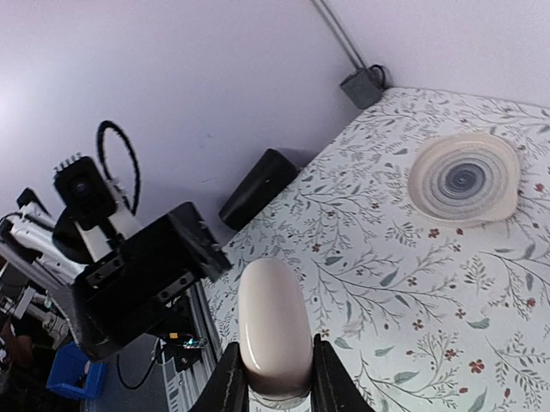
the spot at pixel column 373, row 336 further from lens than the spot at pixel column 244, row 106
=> no
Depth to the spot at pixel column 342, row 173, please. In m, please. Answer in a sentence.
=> The depth of the spot at pixel column 342, row 173 is 0.604 m.
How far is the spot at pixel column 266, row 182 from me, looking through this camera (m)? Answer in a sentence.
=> The distance from the camera to the spot at pixel column 266, row 182 is 0.682 m.
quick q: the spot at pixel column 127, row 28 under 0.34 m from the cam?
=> no
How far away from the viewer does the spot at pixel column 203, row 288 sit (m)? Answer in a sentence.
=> The spot at pixel column 203, row 288 has a depth from the camera of 0.644 m.
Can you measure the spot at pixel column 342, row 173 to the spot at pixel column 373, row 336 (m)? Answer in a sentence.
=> The 3D distance between the spot at pixel column 342, row 173 and the spot at pixel column 373, row 336 comes to 0.355 m.
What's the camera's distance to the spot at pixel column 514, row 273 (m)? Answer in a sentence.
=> From the viewpoint of this photo, the spot at pixel column 514, row 273 is 0.260 m away.
